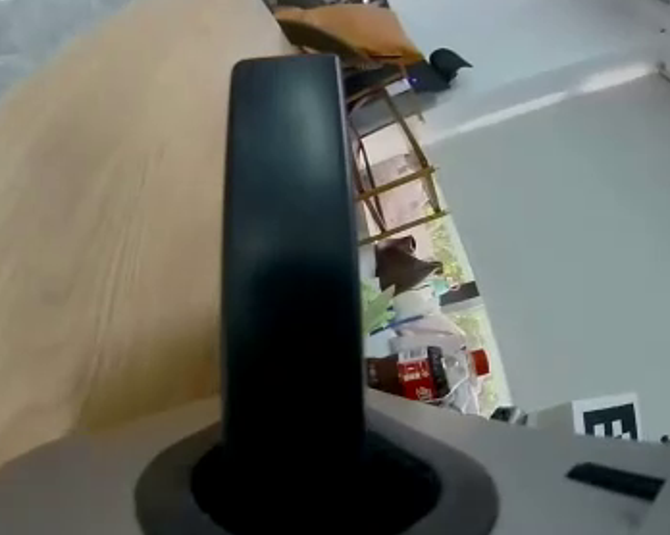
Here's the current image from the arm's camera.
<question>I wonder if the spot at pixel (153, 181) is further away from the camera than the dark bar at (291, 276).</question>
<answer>yes</answer>
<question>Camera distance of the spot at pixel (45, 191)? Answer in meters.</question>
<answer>I'd estimate 0.084m.</answer>
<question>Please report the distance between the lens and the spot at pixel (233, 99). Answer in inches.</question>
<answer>Its depth is about 2.4in.</answer>
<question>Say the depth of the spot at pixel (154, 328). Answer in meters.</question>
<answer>The spot at pixel (154, 328) sits about 0.127m away.</answer>
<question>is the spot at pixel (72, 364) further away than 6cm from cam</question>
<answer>yes</answer>
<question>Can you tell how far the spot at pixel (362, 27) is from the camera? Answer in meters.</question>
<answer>Depth: 0.791m.</answer>
